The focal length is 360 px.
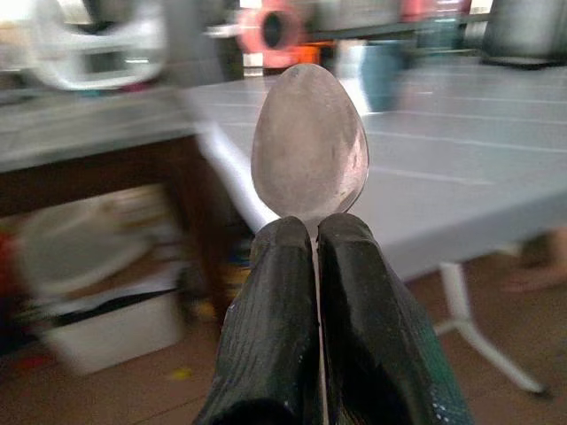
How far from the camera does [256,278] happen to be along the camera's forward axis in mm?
69

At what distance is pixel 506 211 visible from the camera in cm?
26.5

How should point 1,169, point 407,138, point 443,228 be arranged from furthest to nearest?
point 1,169 > point 407,138 > point 443,228

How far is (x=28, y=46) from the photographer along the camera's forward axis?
0.951 metres

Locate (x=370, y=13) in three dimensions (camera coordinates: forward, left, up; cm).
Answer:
(93.1, -22.8, 50.2)

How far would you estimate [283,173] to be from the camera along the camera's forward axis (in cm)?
13.1

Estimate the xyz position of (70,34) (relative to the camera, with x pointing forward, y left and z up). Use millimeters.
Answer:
(843, 502, 404)

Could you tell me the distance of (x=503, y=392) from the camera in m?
0.853

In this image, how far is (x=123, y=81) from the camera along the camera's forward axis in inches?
33.02

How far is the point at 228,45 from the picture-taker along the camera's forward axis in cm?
101.7

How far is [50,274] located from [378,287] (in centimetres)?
107.9

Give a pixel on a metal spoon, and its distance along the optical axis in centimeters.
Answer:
[310, 142], 12.8 centimeters

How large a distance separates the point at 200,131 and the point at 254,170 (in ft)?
1.522

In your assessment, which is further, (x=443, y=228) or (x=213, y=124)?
(x=213, y=124)

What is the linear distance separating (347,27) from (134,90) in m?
0.561

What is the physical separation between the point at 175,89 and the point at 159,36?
0.161m

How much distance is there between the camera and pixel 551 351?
937mm

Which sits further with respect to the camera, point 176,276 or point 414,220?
point 176,276
